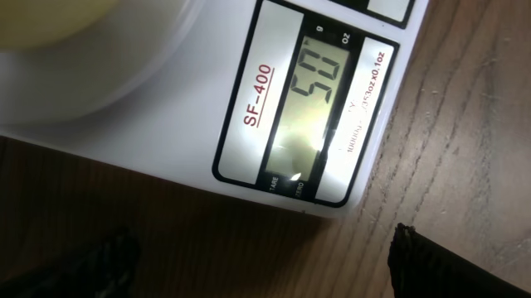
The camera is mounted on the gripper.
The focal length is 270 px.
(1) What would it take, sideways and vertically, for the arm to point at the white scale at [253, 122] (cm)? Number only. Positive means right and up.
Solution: [-0.4, 3.7]
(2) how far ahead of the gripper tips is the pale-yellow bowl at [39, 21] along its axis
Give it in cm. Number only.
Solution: 1.1
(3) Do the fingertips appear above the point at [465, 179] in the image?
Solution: no
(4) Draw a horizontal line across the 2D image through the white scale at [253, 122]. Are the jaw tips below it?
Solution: yes
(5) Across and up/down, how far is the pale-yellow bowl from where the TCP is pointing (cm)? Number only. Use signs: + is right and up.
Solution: [-6.2, 7.2]
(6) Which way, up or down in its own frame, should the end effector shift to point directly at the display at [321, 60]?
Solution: up
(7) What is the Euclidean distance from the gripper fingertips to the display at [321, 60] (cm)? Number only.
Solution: 7.0
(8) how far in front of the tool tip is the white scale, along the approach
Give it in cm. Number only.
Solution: 2.3
